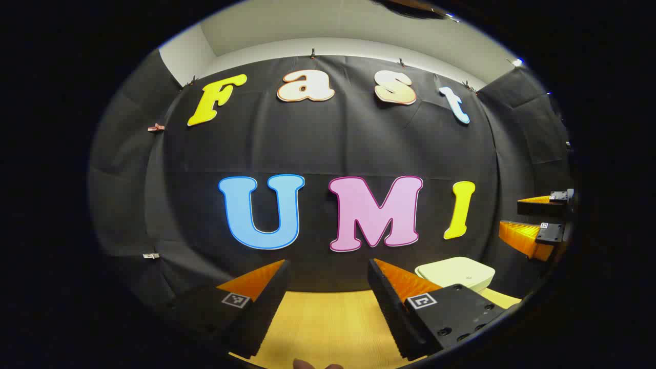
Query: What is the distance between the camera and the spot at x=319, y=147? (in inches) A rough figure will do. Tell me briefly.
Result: Close to 21 inches.
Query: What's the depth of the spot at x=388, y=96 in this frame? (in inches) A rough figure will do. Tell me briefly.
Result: Looks like 21 inches.
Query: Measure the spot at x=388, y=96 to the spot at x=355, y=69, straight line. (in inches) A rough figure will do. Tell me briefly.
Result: Roughly 9 inches.
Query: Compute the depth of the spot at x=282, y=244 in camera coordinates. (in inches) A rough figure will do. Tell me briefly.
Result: That's 21 inches.
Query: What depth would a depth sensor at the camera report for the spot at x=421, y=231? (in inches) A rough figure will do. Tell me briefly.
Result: Roughly 22 inches from the viewpoint.
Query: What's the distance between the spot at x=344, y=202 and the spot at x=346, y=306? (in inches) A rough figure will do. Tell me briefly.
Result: Estimated: 20 inches.
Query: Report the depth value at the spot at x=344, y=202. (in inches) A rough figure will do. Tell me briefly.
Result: 21 inches or so.
